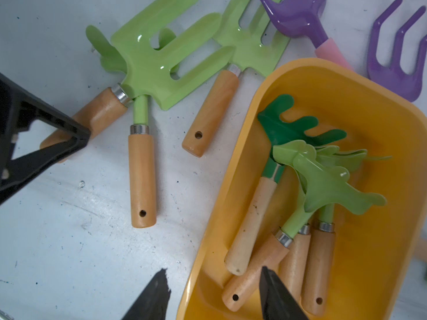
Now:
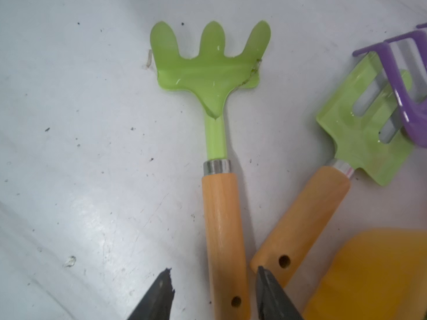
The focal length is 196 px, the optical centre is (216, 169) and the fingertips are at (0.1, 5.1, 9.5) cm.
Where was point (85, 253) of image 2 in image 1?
[89, 176]
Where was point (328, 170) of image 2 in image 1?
[225, 72]
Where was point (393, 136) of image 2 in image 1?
[274, 35]
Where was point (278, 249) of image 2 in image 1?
[194, 128]
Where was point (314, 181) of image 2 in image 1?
[216, 81]
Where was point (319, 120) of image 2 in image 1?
[217, 39]
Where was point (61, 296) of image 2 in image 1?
[84, 205]
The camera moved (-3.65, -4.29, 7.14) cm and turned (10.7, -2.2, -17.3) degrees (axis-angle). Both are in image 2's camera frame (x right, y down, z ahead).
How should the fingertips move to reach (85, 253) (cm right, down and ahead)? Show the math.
Same point in image 1: (89, 176)
Lens distortion: small
With the camera's turn undone = (89, 176) rotated by (-10.7, 2.2, 17.3) degrees = (97, 175)
Parallax in y = 175 − 253 = -78 px
Pixels from centre = 175 − 169 = 6 px
Depth = (focal length × move down − pixels from centre × move ahead) / parallax = (196 × (-4.29) − 6 × 7.14) / (-78) = (-840.84 − 42.84) / (-78) = -883.68 / (-78) = 11.3 cm
Right of the camera ≈ -7.6 cm
Down from the camera ≈ 4.5 cm
From the fingertips = (right, down, depth) − fingertips = (-7.6, 4.5, 11.3) − (0.1, 5.1, 9.5) = (-7.7, -0.6, 1.8) cm
Between the fingers? no
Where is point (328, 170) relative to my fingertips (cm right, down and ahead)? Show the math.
Same point in image 1: (225, 72)
Lens distortion: small
With the camera's turn undone = (225, 72) rotated by (-10.7, 2.2, 17.3) degrees = (253, 121)
Parallax in x = 253 − 328 = -75 px
Pixels from centre = 253 − 216 = 37 px
Depth = (focal length × move right − pixels from centre × move ahead) / parallax = (196 × (-3.65) − 37 × 7.14) / (-75) = (-715.4 − 264.18) / (-75) = -979.58 / (-75) = 13.1 cm
Right of the camera = (x − centre x) × depth / focal length = (328 − 216) × 13.1 / 196 = 7.5 cm
Down from the camera = (y − centre y) × depth / focal length = (170 − 169) × 13.1 / 196 = 0.1 cm
From the fingertips = (right, down, depth) − fingertips = (7.5, 0.1, 13.1) − (0.1, 5.1, 9.5) = (7.4, -5.0, 3.6) cm
Between the fingers? no
